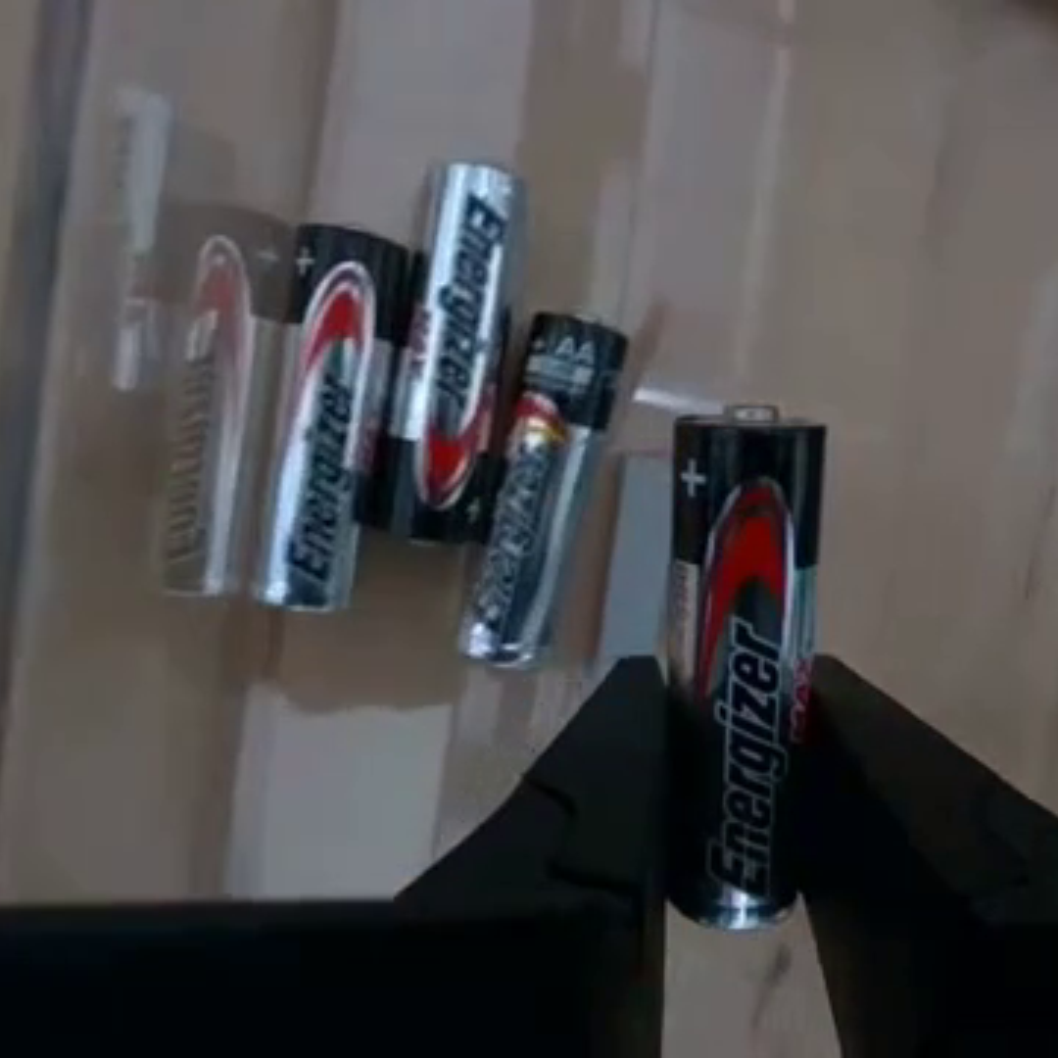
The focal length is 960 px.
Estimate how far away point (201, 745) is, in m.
0.136
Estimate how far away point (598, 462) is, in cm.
14.6
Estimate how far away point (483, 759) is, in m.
0.148
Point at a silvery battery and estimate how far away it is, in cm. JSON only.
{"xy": [351, 298], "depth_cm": 12.1}
